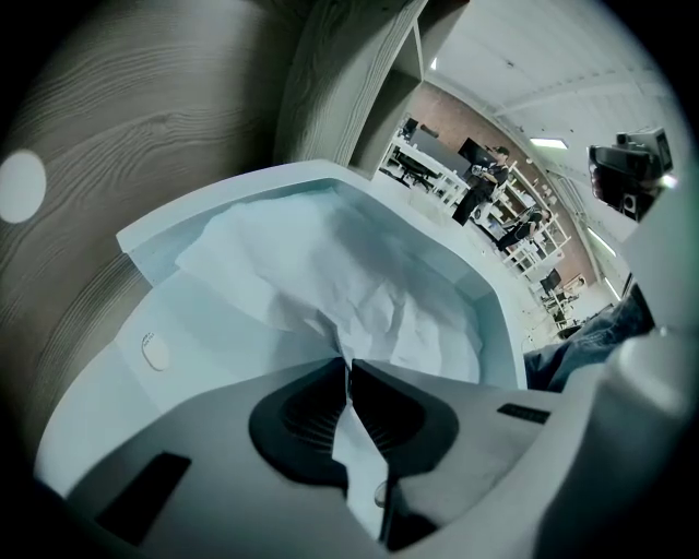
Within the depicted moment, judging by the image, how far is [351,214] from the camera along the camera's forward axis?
174mm

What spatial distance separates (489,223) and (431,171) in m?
2.126

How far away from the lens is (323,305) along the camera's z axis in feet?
0.450

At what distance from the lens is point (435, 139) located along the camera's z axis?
1432mm

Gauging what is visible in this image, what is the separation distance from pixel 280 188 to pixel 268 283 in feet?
0.266

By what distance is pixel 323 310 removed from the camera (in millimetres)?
135

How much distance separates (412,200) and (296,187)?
1.272ft

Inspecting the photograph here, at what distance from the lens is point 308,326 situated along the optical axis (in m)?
0.127

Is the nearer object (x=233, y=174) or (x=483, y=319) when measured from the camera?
(x=483, y=319)

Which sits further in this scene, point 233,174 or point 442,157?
point 442,157

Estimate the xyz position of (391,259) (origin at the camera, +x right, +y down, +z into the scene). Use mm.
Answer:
(48, -22, 175)

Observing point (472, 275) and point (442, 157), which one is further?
point (442, 157)

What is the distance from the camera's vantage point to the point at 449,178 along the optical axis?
1639mm

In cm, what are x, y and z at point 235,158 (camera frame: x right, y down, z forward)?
(-15.5, -16.7, 17.2)

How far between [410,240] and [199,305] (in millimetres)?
213

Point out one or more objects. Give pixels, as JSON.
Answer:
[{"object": "white printer", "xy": [186, 328]}]

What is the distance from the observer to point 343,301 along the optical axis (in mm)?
143

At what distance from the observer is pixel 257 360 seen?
0.109 m
